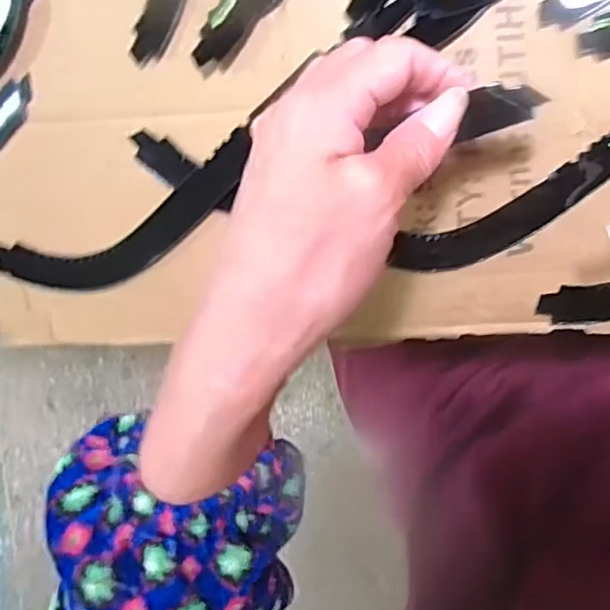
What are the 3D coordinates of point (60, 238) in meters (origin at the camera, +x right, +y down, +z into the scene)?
(-0.121, -0.040, 0.336)

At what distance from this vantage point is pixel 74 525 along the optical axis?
21.8 cm

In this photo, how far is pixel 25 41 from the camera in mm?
303

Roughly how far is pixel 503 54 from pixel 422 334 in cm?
14.2

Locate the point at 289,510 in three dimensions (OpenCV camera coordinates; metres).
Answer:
(-0.001, 0.073, 0.246)

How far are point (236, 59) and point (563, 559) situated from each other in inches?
11.11

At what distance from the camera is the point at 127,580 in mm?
212

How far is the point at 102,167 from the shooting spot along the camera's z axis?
311mm

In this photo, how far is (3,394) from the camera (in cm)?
152.3

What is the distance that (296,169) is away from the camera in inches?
6.89

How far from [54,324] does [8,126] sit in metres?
0.105

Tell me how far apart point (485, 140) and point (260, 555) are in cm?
18.4

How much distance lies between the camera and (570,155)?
239 millimetres

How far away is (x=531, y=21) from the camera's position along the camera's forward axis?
0.224 m

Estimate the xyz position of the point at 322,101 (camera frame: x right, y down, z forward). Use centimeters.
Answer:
(0.6, -6.5, 17.6)

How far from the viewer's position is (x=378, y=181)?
172mm
